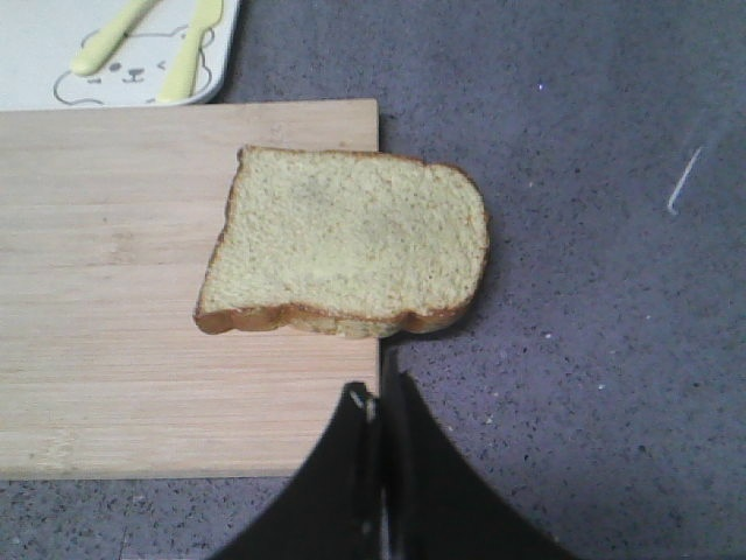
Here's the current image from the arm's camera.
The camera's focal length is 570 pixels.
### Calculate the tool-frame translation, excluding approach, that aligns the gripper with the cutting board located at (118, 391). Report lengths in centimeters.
left by 12.4cm, down by 8.2cm

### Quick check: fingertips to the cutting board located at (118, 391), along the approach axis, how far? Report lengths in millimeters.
139mm

